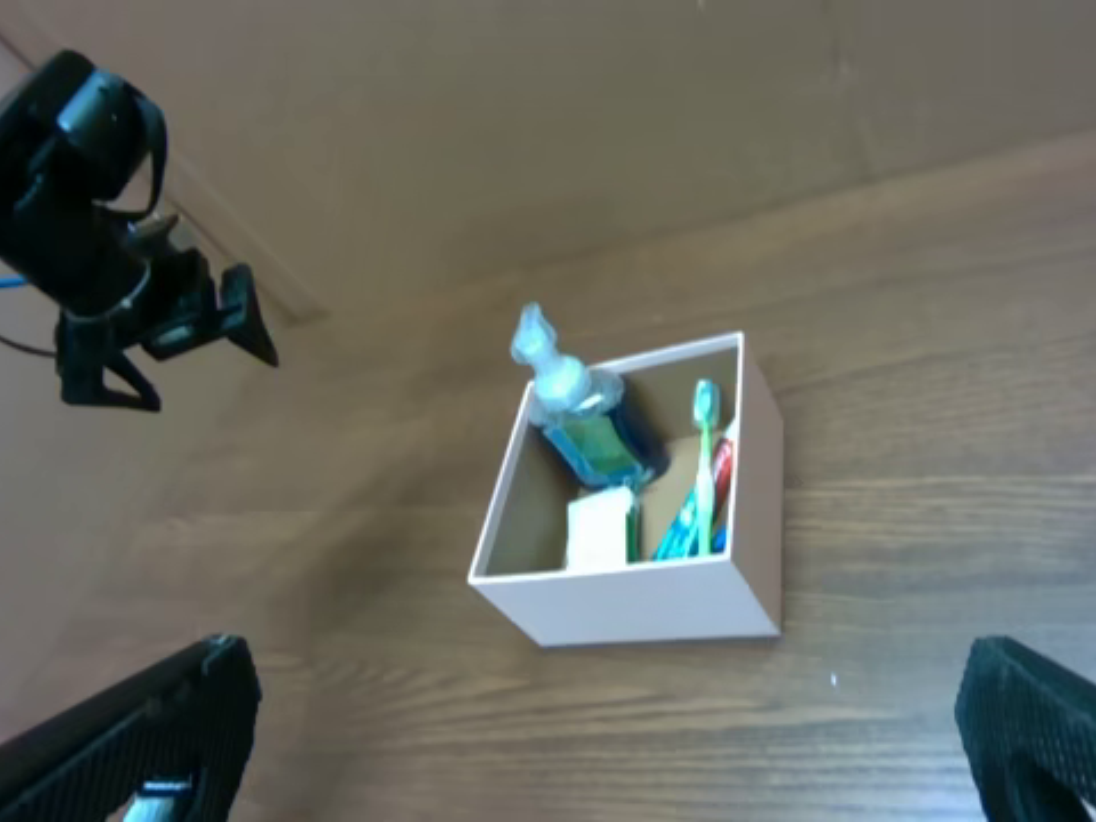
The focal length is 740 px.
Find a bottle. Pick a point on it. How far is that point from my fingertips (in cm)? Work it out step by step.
Where the fingertips would meet: at (594, 680), depth ≈ 9.5 cm
Bottle: at (599, 434), depth ≈ 57.8 cm
Ahead = object depth − fingertip depth = 57.8 − 9.5 = 48.3 cm
Right of the fingertips ≈ 0.3 cm
Down from the fingertips ≈ -1.4 cm
Total distance = √(ahead² + right² + down²) = √(48.3² + 0.3² + (-1.4)²) = 48.3 cm
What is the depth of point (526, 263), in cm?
96.3
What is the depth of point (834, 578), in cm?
49.0
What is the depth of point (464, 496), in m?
0.725
